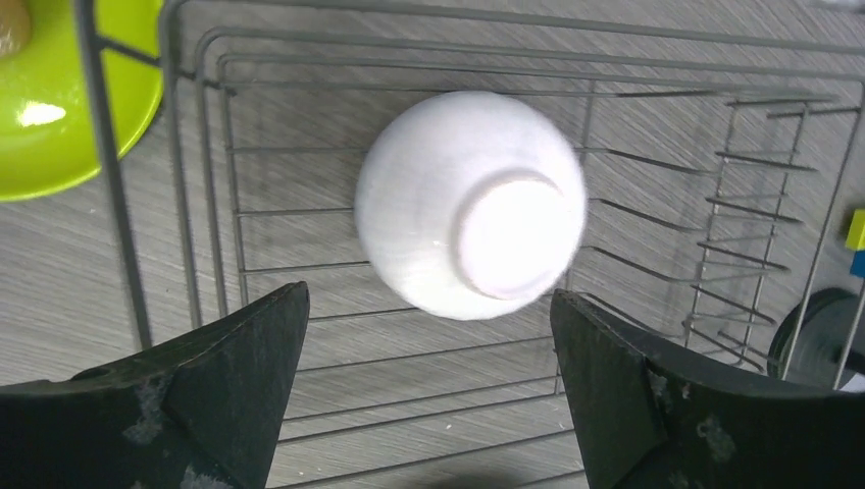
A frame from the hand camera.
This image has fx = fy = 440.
The axial distance from the jaws to the white bowl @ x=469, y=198 is 3.9 cm.
The left/right gap between the gripper fingers and the white bowl measures 1.6 cm right.
To be in line with the lime-green plate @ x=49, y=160, the fingertips should slide 16.8 cm left.
